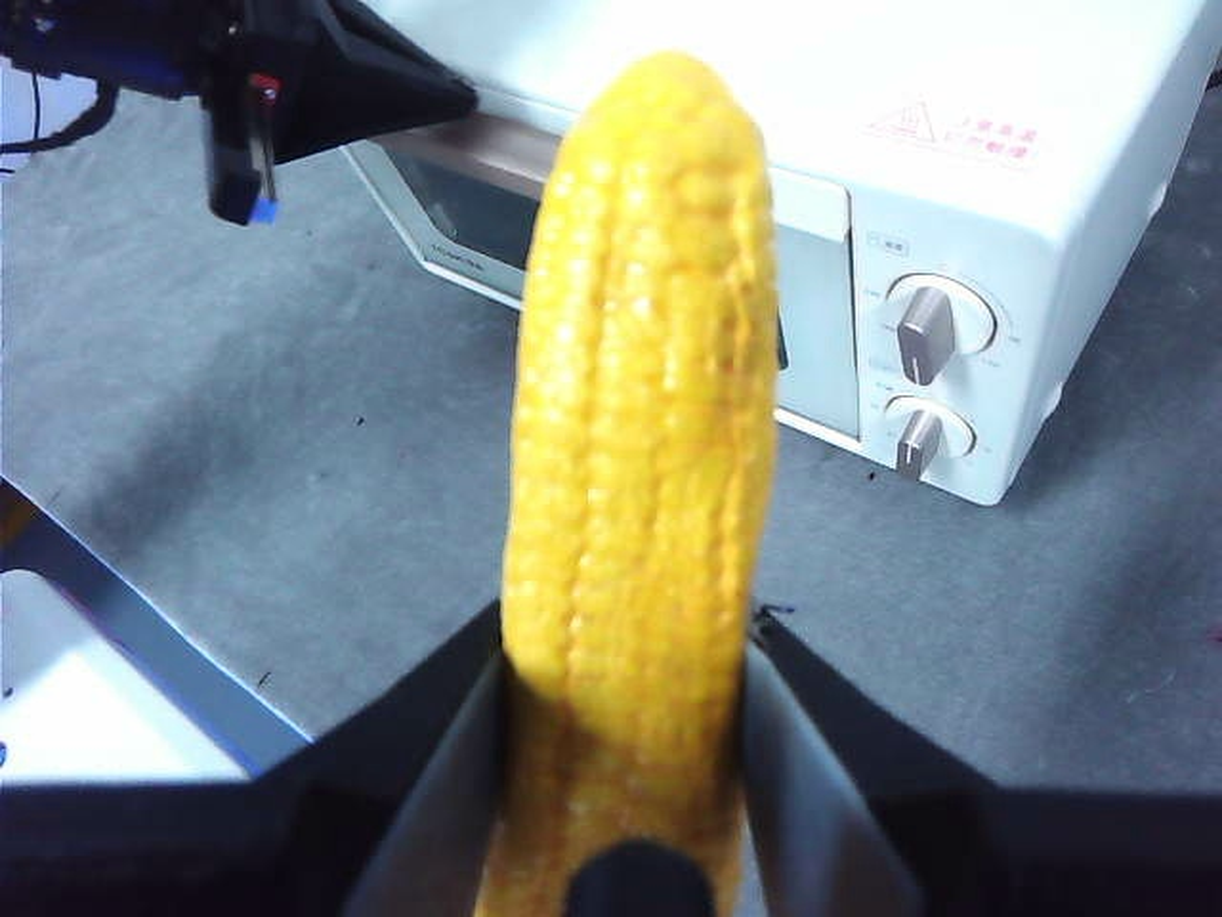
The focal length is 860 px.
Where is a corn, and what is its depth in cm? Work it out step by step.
Position in the image: (640, 459)
Opposite edges: (511, 479), (768, 499)
Apparent span = sqrt((768 - 511)^2 + (499 - 479)^2) = 258 px
Real span ≈ 3.2 cm
Distance = focal length * real span / apparent span = 860 * 3.2 / 258 = 10.7 cm
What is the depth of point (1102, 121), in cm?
24.7
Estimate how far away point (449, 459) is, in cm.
50.4
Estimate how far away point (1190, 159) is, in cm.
48.3
